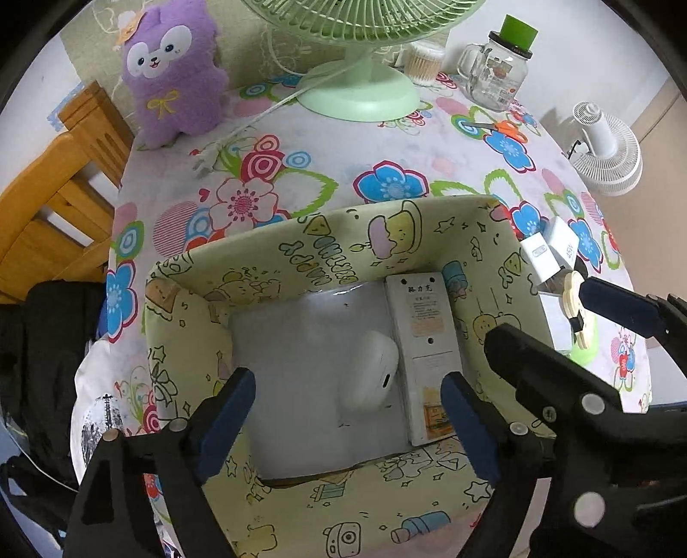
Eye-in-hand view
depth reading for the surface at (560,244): 20.9 centimeters
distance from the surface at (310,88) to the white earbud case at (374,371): 33.9 centimeters
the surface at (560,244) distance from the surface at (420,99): 27.6 centimeters
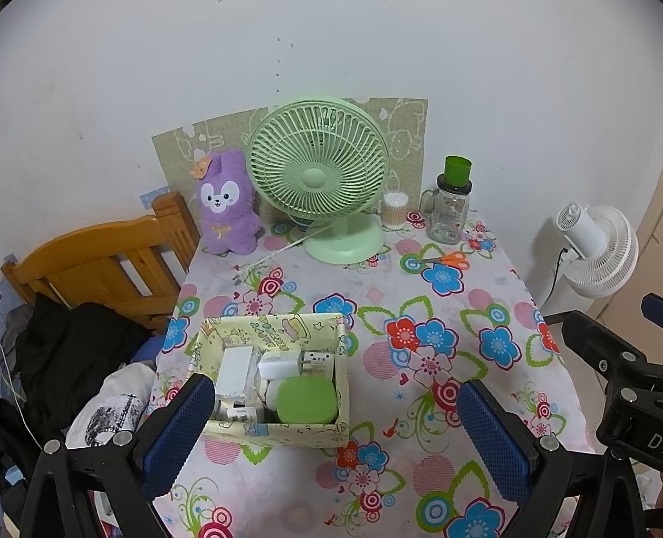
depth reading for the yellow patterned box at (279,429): 26.6 centimeters
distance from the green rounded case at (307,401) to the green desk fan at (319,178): 29.9 centimeters
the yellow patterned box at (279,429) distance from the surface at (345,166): 34.1 centimeters
